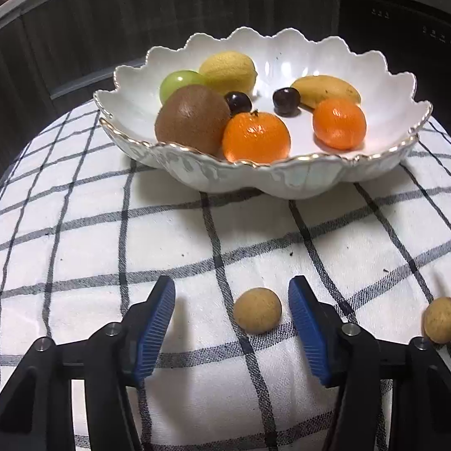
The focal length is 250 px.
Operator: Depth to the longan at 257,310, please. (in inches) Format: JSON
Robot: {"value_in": 4.4}
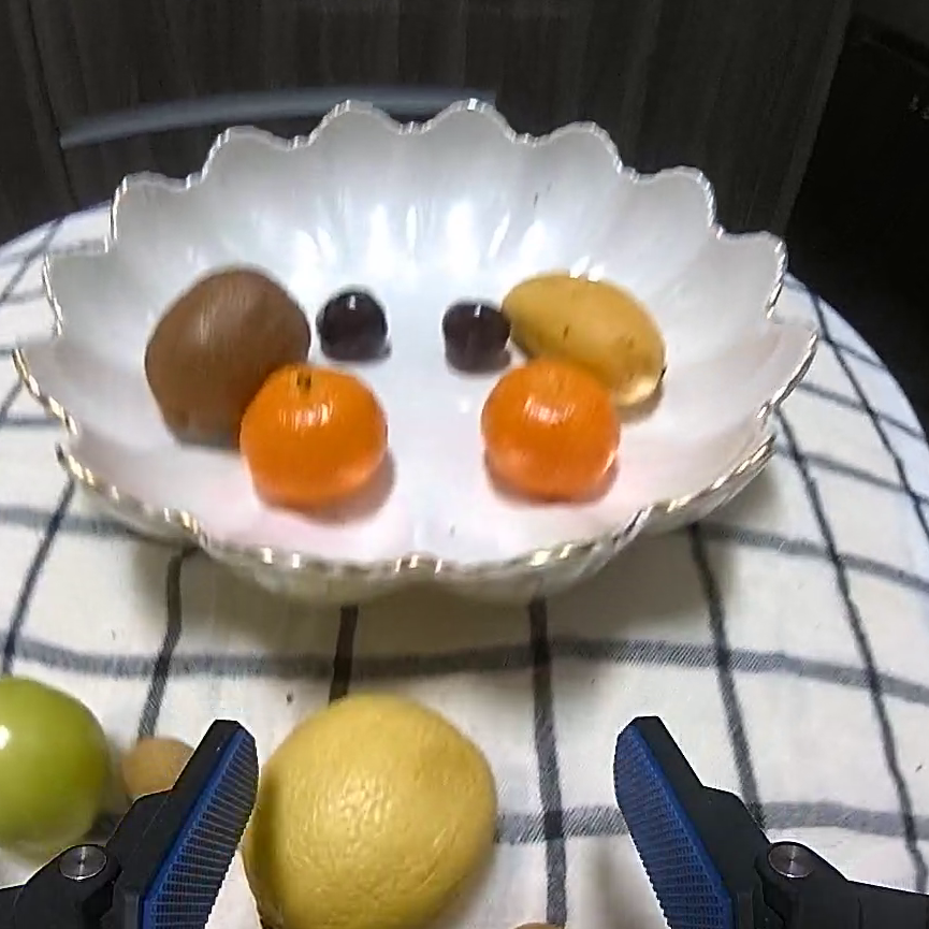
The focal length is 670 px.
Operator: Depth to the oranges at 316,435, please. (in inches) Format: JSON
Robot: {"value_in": 7.8}
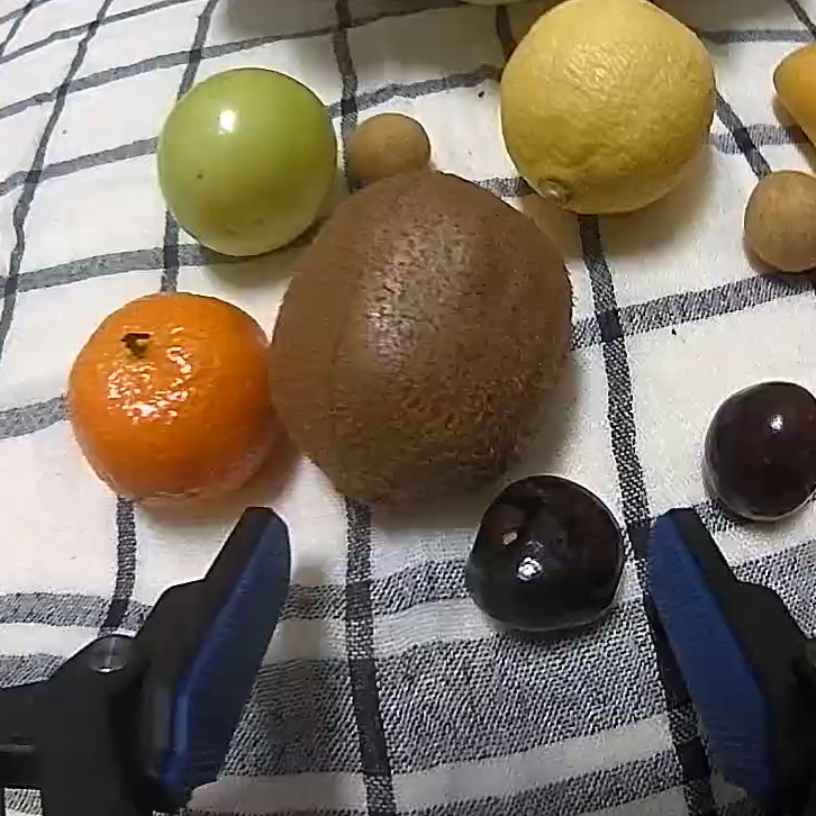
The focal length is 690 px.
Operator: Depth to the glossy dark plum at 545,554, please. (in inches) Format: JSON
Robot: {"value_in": 4.6}
